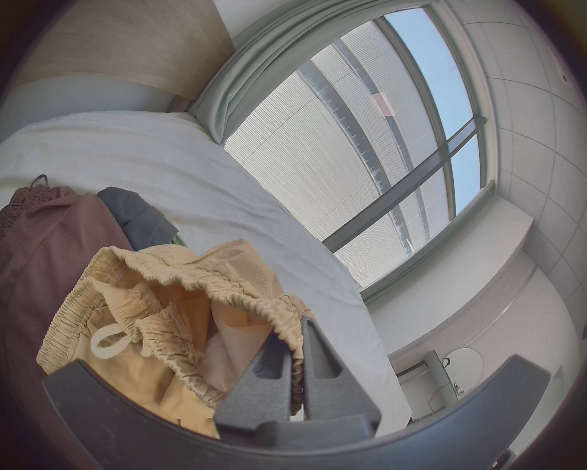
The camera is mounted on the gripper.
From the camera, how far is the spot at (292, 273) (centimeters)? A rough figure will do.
Depth: 59 centimeters.
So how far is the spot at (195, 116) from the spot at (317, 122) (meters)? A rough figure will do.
~0.79 meters
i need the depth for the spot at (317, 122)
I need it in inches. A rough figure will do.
Somewhere near 37 inches.
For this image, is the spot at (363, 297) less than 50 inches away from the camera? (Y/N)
N
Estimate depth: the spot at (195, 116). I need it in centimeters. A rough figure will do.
The camera is 69 centimeters from the spot at (195, 116).
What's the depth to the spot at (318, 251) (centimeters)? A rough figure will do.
It's roughly 111 centimeters from the lens.
